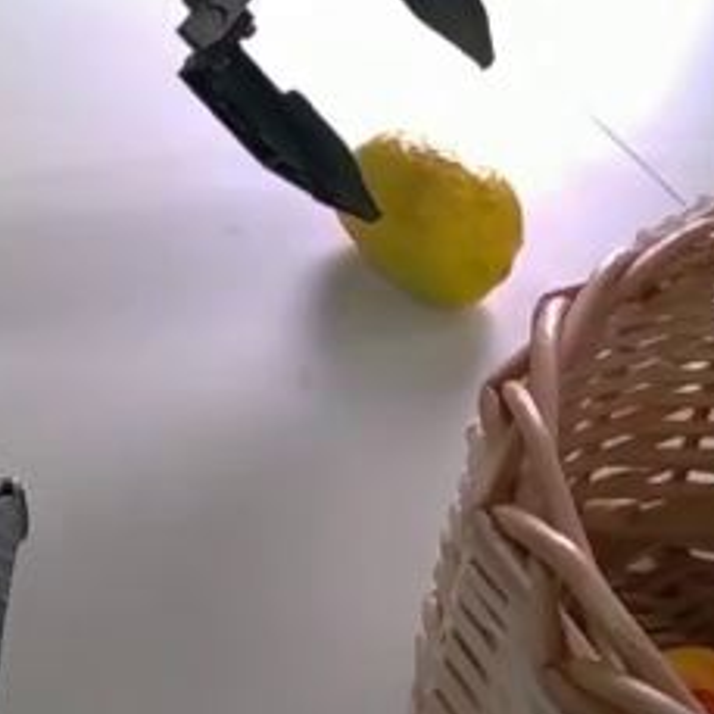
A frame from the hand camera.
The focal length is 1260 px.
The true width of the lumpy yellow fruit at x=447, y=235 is 4.9 cm.
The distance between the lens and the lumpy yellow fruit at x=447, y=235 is 40.2 cm.
